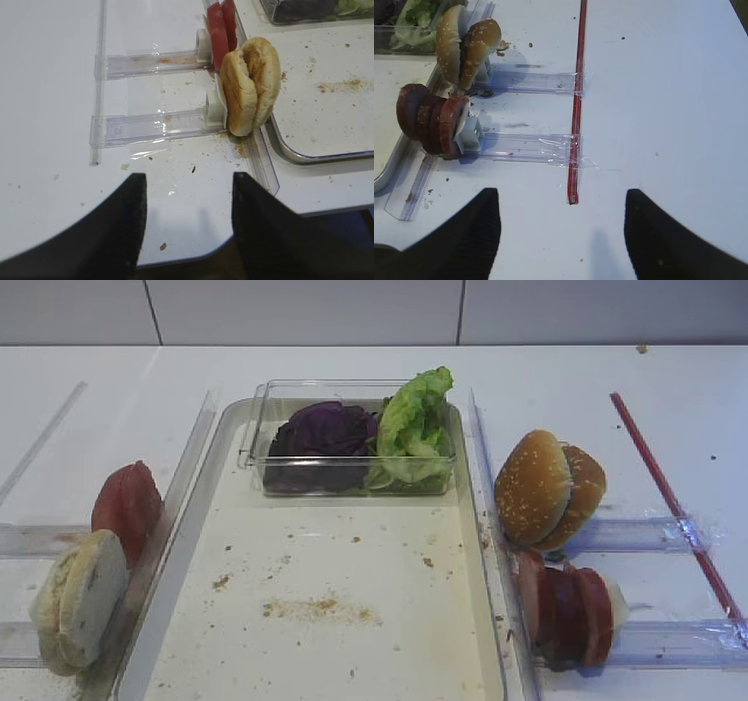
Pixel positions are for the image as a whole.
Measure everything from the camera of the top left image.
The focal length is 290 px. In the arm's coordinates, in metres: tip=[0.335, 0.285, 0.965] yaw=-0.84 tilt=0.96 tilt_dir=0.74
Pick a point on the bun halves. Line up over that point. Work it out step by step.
Bun halves: pixel (248, 87)
Spot straight below the gripper: (190, 258)
Error right in the picture ≈ 0.055 m
Error up in the picture ≈ 0.127 m
Picture right, in the arm's axes = (cos(yaw), sin(yaw)) = (cos(-0.84), sin(-0.84)) = (0.667, -0.745)
Picture up, in the arm's axes = (-sin(yaw), cos(yaw)) = (0.745, 0.667)
Move = error right · picture right + error up · picture up = 0.055 · (0.667, -0.745) + 0.127 · (0.745, 0.667) = (0.131, 0.044) m
Target = tip + move = (0.335, 0.285) + (0.131, 0.044) = (0.466, 0.329) m
Length of the move = √(0.131² + 0.044²) = 0.138 m
Lined up before moving (within 0.02 m)? 0.138 ≥ 0.02, so no
